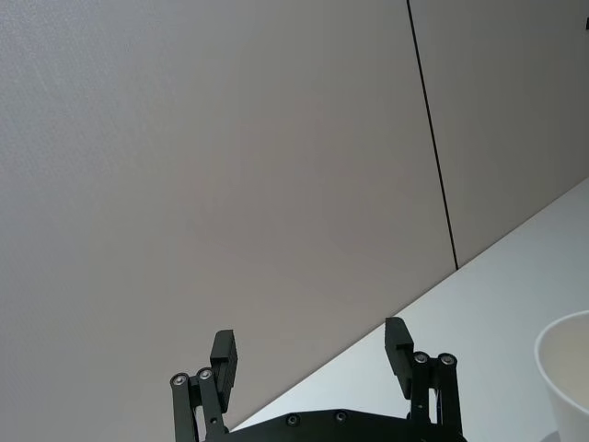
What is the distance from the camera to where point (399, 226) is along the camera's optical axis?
1.419 feet

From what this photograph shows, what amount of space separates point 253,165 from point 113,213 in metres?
0.125

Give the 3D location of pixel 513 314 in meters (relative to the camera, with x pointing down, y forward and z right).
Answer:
(0.115, 0.417, 0.251)

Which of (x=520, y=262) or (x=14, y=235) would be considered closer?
(x=14, y=235)

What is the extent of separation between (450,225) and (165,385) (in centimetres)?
38.3

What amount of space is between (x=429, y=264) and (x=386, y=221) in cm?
9.8

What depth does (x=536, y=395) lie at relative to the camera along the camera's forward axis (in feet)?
1.047

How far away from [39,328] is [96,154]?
0.135 m

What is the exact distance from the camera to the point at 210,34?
1.009ft

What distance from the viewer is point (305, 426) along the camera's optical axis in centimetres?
11.8

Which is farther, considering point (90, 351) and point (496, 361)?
point (496, 361)

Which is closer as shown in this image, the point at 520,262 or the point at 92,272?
the point at 92,272

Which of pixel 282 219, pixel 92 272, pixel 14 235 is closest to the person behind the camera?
pixel 14 235

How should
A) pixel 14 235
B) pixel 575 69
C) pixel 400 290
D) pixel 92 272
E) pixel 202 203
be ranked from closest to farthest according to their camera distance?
pixel 14 235 → pixel 92 272 → pixel 202 203 → pixel 400 290 → pixel 575 69

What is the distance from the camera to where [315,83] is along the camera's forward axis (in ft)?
1.184

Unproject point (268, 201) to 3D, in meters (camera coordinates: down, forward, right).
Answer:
(-0.013, 0.345, -0.026)

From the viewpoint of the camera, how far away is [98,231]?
277mm

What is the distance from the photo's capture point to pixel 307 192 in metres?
0.367

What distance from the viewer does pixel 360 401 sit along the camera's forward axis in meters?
0.358

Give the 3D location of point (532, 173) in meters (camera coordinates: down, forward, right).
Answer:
(-0.066, 0.564, 0.370)

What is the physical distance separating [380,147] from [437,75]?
0.125 m

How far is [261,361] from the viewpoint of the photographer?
1.189ft

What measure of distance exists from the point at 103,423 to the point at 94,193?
0.190 m
